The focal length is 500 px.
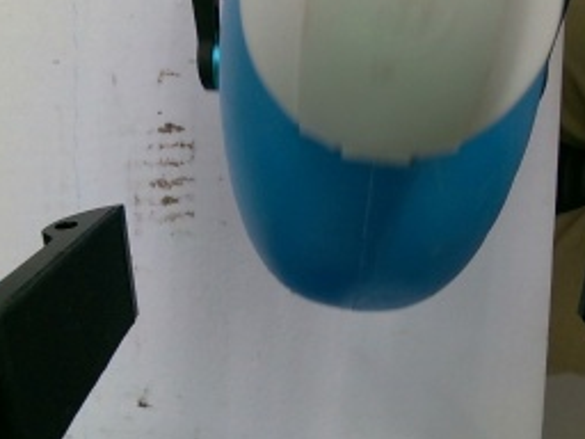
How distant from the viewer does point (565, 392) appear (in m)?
0.806

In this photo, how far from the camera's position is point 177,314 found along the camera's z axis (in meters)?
0.324

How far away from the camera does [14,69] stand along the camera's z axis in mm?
321

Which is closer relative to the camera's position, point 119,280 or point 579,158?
point 119,280

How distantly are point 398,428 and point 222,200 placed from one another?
18.5 centimetres

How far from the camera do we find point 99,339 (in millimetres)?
91

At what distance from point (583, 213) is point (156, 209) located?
0.399 meters

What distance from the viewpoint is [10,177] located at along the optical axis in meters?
0.327

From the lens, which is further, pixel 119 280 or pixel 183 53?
pixel 183 53

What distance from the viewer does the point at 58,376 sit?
0.254ft

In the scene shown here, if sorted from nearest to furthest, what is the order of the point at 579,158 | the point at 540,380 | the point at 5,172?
1. the point at 540,380
2. the point at 5,172
3. the point at 579,158

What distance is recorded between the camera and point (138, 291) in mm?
325

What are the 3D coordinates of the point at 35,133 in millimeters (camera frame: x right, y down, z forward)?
(-164, -55, 323)

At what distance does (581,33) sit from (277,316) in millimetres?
345

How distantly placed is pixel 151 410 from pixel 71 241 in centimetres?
28.0

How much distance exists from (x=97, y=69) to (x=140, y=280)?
0.446 feet

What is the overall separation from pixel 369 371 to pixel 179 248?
0.473 ft

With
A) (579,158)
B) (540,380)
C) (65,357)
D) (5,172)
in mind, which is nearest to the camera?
(65,357)

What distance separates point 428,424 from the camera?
1.032 feet

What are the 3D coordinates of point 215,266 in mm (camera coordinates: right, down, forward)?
(-48, 30, 319)

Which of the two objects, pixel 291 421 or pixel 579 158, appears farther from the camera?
pixel 579 158

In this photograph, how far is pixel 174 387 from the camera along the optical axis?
12.91 inches

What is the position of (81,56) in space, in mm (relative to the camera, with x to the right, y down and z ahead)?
(-133, -103, 316)
